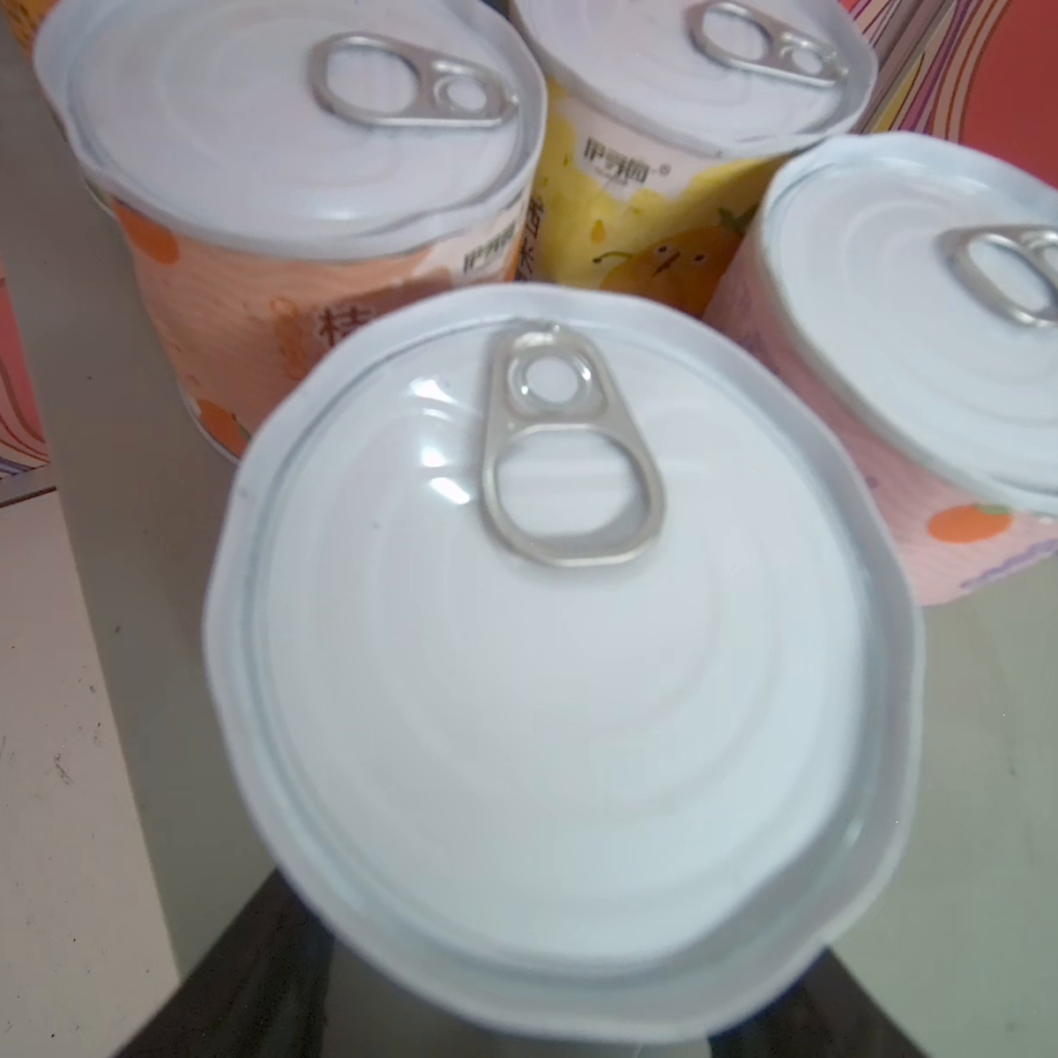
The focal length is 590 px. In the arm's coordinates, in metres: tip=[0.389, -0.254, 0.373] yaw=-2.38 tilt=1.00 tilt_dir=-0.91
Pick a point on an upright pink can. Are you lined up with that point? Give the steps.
Upright pink can: at (561, 659)
Spot straight below the gripper: (505, 862)
Offset right in the image ≈ -0.002 m
Offset up in the image ≈ 0.016 m
Image right, in the arm's axes = (cos(yaw), sin(yaw)) = (cos(-2.38), sin(-2.38)) = (-0.724, -0.690)
Image up, in the arm's axes = (-sin(yaw), cos(yaw)) = (0.690, -0.724)
Move = offset right * image right + offset up * image up = -0.002 * (-0.724, -0.690) + 0.016 * (0.690, -0.724) = (0.012, -0.010) m
Goal = tip + move = (0.389, -0.254) + (0.012, -0.010) = (0.401, -0.264) m
Length of the move = sqrt(0.012^2 + (-0.010)^2) = 0.016 m
Lined up (within 0.02 m)? 0.016 < 0.02, so yes
